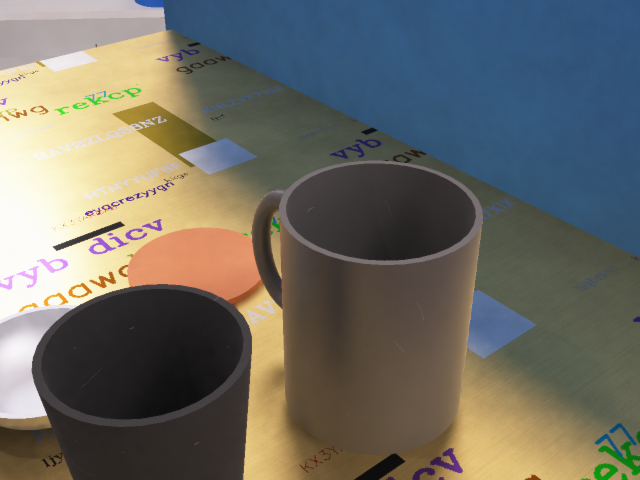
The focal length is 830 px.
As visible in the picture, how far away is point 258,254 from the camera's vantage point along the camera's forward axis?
16.95 inches

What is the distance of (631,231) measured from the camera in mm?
517

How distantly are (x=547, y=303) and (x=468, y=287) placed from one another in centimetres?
14.2

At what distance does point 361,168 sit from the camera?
1.304 feet

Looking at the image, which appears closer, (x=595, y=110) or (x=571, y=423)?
(x=571, y=423)

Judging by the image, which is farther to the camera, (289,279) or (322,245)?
(322,245)

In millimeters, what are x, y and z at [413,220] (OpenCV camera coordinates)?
(46, -10, 408)

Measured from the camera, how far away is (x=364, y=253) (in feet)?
1.393

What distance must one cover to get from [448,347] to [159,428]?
0.155m

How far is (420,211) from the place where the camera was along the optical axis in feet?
1.323

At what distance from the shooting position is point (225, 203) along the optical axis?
57.6 cm

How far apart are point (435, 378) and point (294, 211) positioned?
0.324 ft

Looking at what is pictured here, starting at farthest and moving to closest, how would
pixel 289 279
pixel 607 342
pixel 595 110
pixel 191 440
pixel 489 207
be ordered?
1. pixel 489 207
2. pixel 595 110
3. pixel 607 342
4. pixel 289 279
5. pixel 191 440

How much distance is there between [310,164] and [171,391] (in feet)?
1.068

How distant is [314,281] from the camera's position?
1.122ft

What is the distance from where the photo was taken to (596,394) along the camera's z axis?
0.416 meters

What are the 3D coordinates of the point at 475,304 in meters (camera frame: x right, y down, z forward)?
(0.090, 0.037, 0.479)

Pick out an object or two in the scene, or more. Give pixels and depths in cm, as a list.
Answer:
- mug [372, 315]: 33.9 cm
